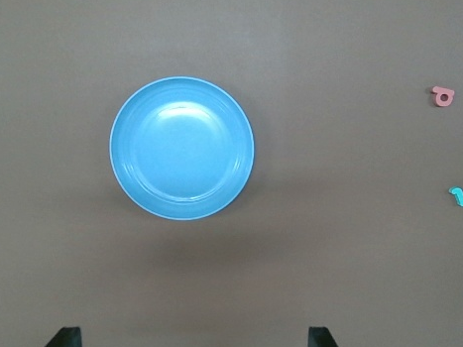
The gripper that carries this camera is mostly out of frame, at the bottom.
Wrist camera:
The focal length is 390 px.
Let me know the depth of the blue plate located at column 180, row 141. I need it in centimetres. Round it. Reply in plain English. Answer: In camera coordinates, the blue plate has a depth of 54 centimetres.
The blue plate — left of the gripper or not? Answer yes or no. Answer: yes
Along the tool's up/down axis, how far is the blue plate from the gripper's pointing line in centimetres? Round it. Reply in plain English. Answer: In gripper coordinates, the vertical delta from the gripper's pointing axis to the blue plate is 10 centimetres up.
